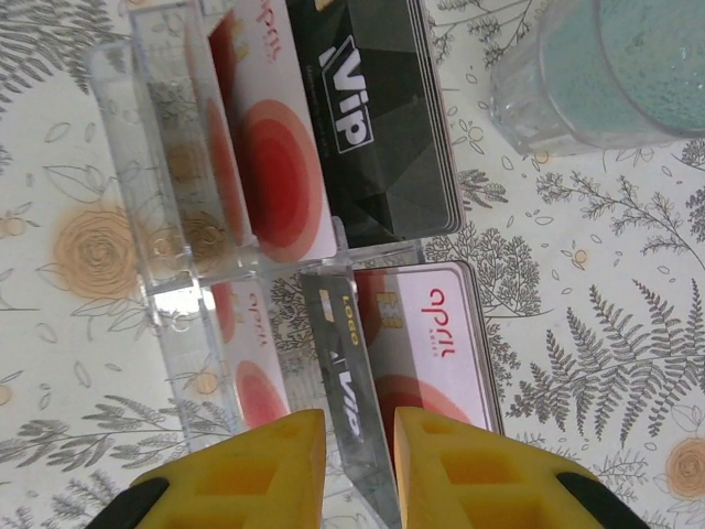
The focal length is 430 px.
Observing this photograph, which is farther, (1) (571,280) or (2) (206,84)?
(1) (571,280)

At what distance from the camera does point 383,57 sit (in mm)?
116

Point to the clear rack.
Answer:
(144, 132)

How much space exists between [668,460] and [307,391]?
0.23 m

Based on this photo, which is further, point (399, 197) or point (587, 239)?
point (587, 239)

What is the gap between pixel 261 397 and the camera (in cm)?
16.5

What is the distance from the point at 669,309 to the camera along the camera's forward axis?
0.26 meters

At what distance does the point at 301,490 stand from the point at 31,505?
0.21m

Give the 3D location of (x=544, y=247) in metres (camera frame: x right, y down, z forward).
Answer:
(0.107, -0.010, 0.243)

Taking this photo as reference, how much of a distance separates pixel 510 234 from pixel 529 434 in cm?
11.7

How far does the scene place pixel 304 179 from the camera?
13.0cm

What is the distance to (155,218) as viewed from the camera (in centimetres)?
20.2

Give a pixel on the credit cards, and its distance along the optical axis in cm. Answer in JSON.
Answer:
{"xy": [350, 386], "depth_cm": 14.2}

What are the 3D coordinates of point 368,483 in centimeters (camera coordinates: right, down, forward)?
(0.4, 7.7, 14.9)

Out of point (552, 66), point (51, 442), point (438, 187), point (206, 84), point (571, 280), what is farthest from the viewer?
point (571, 280)

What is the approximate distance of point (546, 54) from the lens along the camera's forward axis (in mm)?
180

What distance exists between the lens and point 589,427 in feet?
0.84

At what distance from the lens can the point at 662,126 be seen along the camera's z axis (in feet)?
0.49

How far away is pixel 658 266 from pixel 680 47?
0.564 ft
